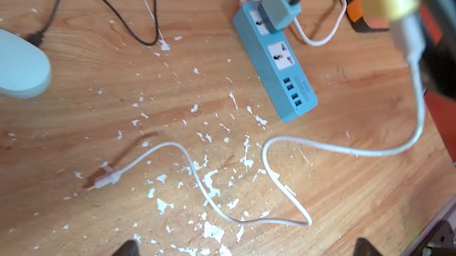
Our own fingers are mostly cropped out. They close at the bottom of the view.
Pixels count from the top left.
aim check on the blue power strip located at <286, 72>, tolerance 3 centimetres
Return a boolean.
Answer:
false
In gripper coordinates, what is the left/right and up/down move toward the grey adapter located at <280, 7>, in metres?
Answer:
right by 0.044 metres; up by 0.049 metres
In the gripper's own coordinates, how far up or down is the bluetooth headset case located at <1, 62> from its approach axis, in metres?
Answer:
up by 0.028 metres
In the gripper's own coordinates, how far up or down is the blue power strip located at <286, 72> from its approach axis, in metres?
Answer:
down by 0.026 metres
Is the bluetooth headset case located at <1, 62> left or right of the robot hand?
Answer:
left
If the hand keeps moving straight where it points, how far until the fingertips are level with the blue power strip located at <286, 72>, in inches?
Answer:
10.1 inches
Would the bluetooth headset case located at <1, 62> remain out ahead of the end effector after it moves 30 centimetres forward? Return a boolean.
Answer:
false
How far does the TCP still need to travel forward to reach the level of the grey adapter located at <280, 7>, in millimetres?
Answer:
268 millimetres
